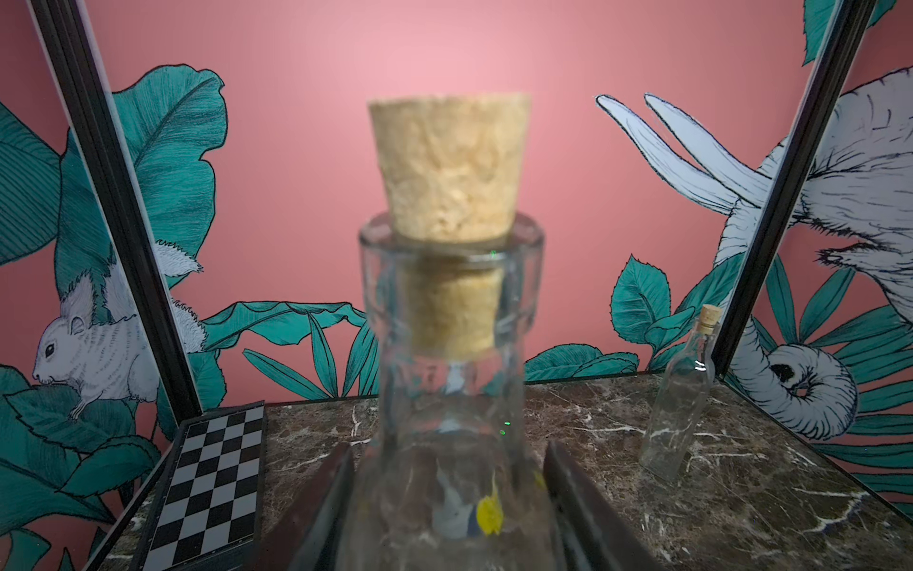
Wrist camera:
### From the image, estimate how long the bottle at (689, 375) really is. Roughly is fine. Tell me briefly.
Lengthwise, the bottle at (689, 375) comes in at around 27 cm.

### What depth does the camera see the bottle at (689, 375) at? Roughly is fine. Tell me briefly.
From the lens, the bottle at (689, 375) is about 45 cm away.

